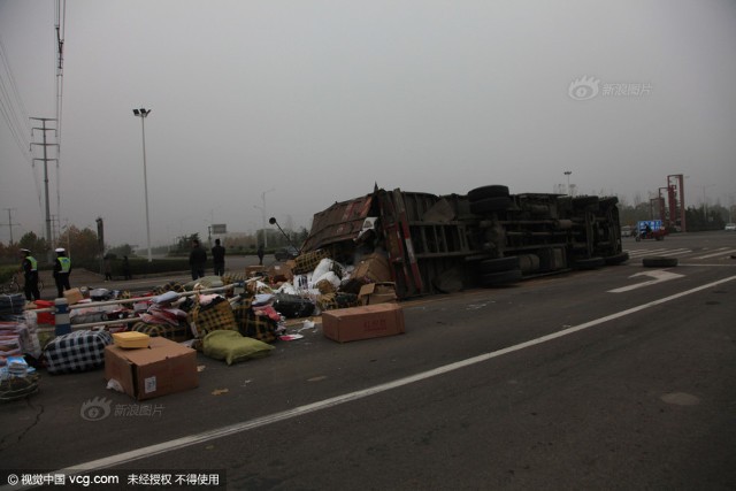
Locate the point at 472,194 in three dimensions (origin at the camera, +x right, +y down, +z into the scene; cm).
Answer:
(292, -142, 1293)

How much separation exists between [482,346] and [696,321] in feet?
11.2

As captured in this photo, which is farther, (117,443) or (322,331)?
(322,331)

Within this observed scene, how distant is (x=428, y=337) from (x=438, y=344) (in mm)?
475

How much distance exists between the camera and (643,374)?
4.48 m

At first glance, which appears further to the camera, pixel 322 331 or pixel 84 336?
pixel 322 331

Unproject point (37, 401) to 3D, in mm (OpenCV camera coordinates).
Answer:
(-3293, 1558, 4586)

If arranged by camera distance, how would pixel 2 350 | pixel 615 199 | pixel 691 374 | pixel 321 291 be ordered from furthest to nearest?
pixel 615 199 > pixel 321 291 > pixel 2 350 > pixel 691 374

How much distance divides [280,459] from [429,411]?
1.32 metres

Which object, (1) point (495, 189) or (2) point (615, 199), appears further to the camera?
(2) point (615, 199)

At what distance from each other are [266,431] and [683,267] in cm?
1504

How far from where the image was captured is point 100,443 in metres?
3.50

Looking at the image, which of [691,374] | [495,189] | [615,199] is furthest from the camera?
[615,199]

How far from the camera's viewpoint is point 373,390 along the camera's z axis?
4.36 m

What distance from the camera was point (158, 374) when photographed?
4477 millimetres

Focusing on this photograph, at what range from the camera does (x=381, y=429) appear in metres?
3.50

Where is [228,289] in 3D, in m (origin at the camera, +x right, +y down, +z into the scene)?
(-2.61, 0.82, 8.62)

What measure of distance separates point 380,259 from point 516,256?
13.3ft

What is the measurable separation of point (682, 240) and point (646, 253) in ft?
51.1

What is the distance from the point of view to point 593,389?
13.6ft

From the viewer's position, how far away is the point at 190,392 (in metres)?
4.61

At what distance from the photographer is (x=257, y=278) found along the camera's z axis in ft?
38.2

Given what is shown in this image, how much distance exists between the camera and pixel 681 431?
3260 mm
